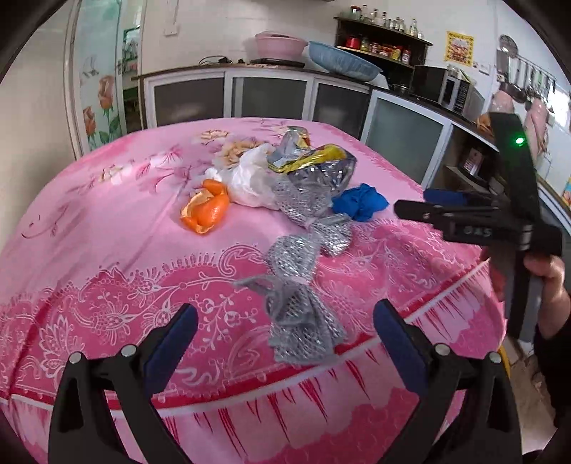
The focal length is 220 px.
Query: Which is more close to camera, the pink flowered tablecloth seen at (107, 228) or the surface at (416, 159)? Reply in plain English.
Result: Of the pink flowered tablecloth seen at (107, 228) and the surface at (416, 159), nearest the camera position is the pink flowered tablecloth seen at (107, 228).
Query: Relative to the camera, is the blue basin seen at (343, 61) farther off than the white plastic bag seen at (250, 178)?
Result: yes
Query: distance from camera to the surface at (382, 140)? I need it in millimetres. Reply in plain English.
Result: The range from the camera to the surface at (382, 140) is 1224 millimetres.
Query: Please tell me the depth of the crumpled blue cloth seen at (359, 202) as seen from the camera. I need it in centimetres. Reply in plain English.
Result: In camera coordinates, the crumpled blue cloth seen at (359, 202) has a depth of 26.5 centimetres.
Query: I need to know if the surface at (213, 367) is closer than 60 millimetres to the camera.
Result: no
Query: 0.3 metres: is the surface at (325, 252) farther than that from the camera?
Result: no
